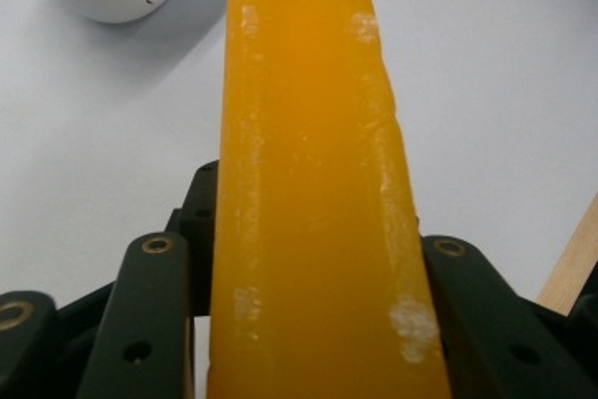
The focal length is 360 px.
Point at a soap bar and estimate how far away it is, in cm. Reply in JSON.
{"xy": [324, 325], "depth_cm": 6.4}
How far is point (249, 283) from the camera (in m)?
0.066
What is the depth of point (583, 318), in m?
0.063
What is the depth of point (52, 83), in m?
0.204
